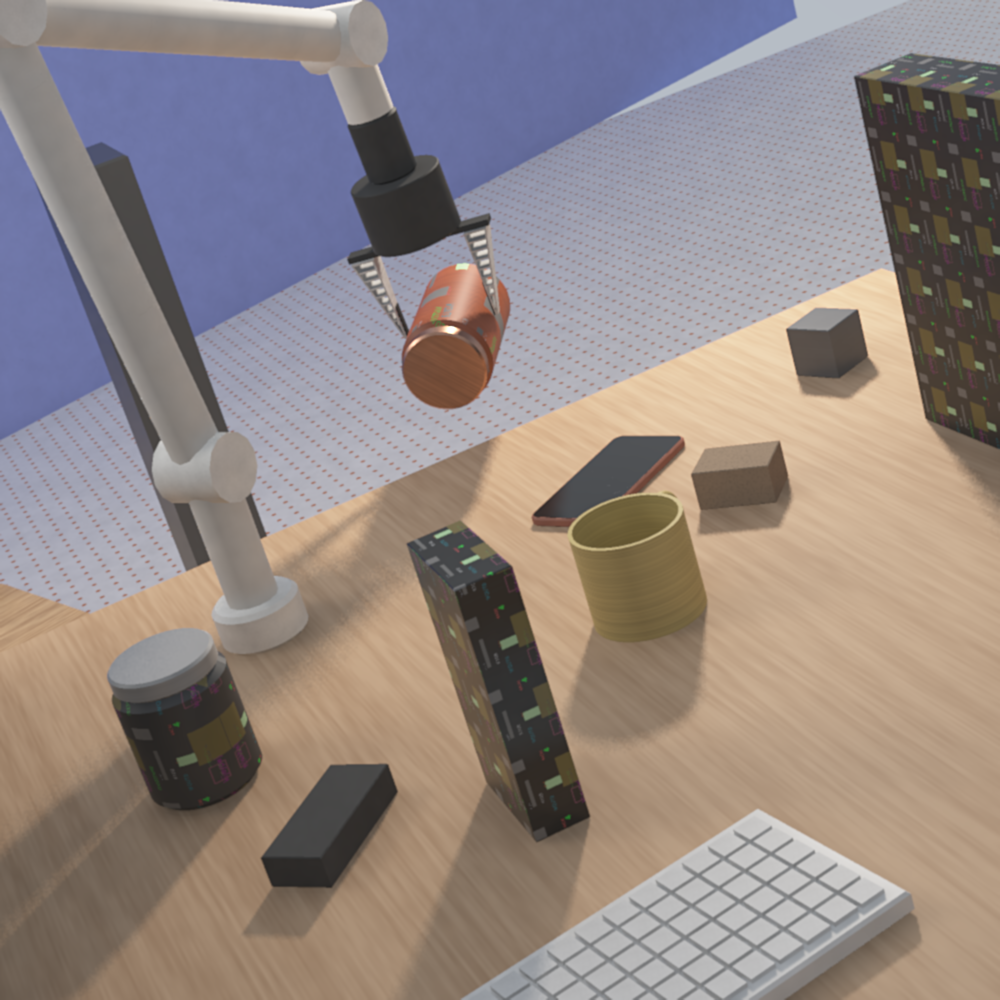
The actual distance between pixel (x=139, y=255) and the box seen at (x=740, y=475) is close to 1.64 m.
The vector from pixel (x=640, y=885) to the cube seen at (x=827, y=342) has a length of 0.72 m.
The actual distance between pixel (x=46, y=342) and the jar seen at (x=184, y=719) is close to 4.08 m.
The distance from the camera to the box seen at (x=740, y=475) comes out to 1.54 m.
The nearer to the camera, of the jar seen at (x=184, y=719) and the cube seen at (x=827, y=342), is the jar.
